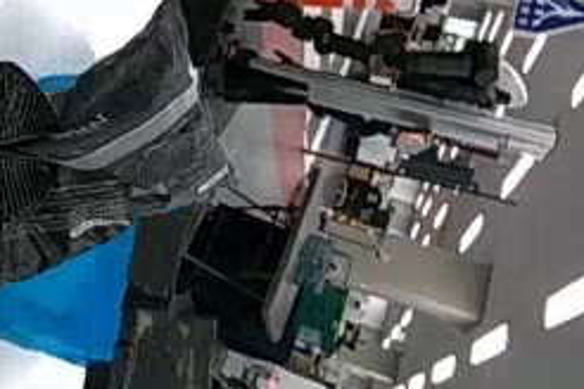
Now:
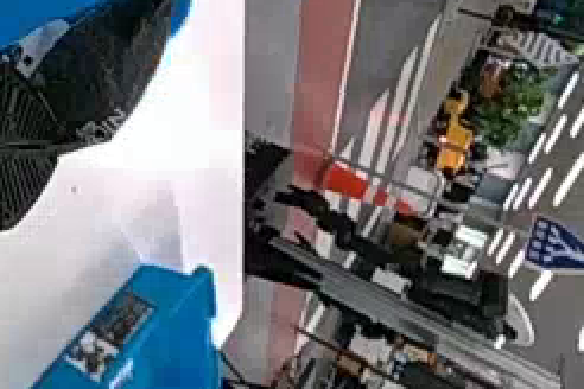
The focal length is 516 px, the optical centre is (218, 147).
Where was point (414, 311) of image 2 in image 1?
[403, 98]
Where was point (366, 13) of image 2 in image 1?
out of view
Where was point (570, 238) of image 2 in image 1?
out of view
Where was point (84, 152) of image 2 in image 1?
out of view
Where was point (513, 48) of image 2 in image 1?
out of view
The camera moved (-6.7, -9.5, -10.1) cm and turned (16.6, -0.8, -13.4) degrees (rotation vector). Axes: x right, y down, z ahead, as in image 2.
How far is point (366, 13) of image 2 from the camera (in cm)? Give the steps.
Match in image 1: out of view, so can't triangulate
Depth by eye ≈ 374.5 cm
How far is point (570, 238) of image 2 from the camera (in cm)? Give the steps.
Match in image 1: out of view, so can't triangulate
Depth by eye ≈ 340.5 cm
